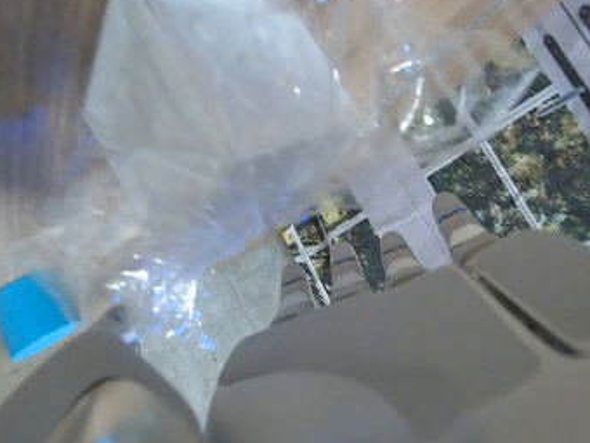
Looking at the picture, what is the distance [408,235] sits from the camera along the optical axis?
74.4 cm

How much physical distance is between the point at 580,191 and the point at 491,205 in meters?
0.12

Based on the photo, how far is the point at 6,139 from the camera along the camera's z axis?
0.11m

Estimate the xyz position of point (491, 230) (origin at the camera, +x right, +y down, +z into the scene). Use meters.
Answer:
(0.322, 0.012, 0.637)

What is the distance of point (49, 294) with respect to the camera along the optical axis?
22.4 centimetres

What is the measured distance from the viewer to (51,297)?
0.22m

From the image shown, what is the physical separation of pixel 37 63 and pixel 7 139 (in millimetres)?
31

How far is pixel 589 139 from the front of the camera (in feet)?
1.66

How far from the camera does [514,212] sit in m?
0.60

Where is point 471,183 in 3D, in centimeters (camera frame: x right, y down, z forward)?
(28.8, -5.9, 63.3)

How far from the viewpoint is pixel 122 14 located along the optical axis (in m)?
0.09

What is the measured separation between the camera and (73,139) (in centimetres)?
13.4

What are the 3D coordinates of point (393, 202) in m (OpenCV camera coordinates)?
(0.189, -0.035, 0.746)

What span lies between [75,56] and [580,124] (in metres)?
0.60

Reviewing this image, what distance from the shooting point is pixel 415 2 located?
0.676 feet
